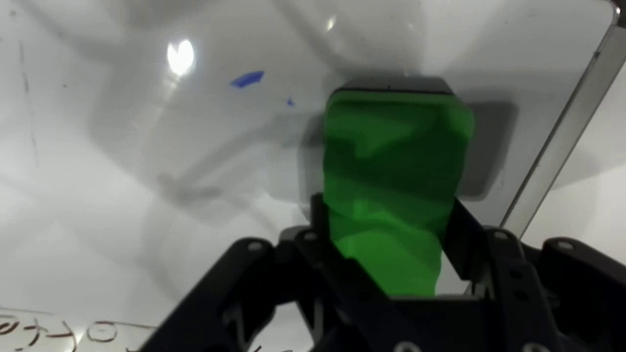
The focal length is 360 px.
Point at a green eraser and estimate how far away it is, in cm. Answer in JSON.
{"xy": [398, 133], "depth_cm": 13.5}
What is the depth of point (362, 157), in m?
0.139
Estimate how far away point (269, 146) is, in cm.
16.0
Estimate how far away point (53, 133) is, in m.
0.156
